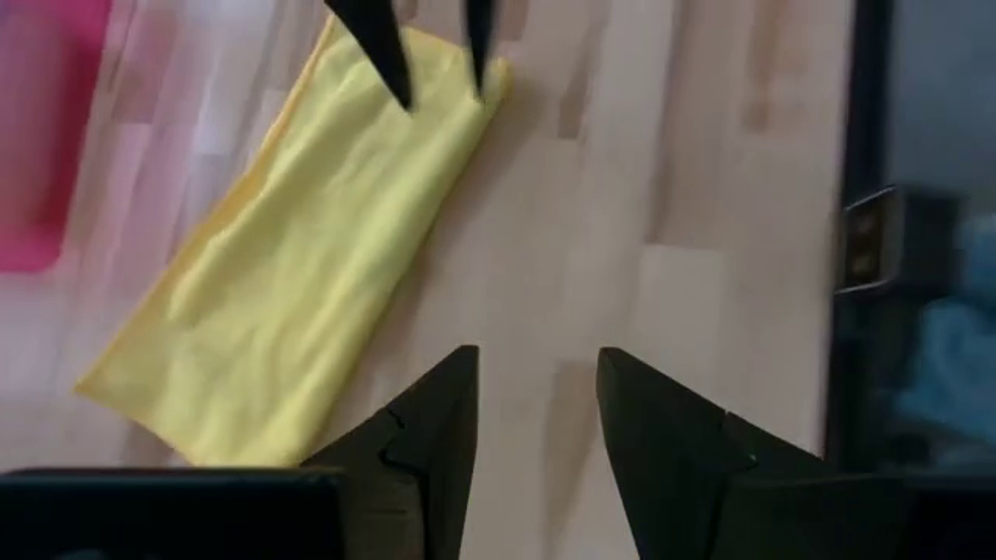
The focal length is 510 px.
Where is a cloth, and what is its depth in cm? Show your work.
Location: (226, 364)
Edge pixels: (173, 446), (451, 46)
Size in the image = √((451 - 173)² + (446 - 46)²) = 487 px
Actual size ≈ 30.5 cm
Depth = focal length × actual size / size in the image = 510 × 30.5 / 487 = 31.9 cm
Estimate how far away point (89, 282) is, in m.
0.345
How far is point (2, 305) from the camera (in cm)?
35.7
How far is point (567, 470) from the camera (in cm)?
26.6
